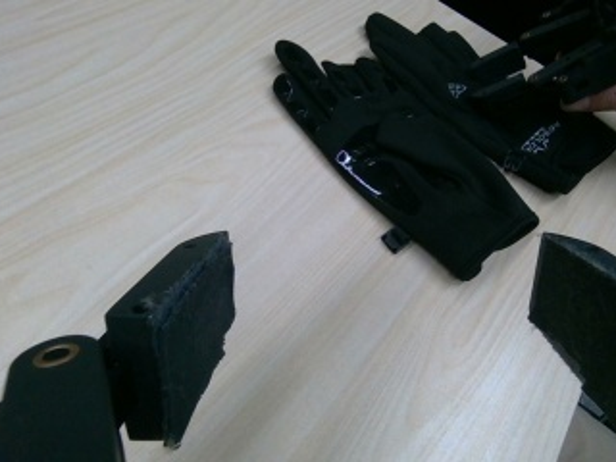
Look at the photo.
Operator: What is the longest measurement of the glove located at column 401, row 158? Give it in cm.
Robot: 21.0 cm
